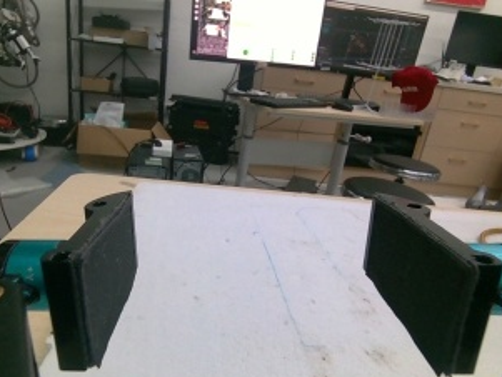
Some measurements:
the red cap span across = 0.19 metres
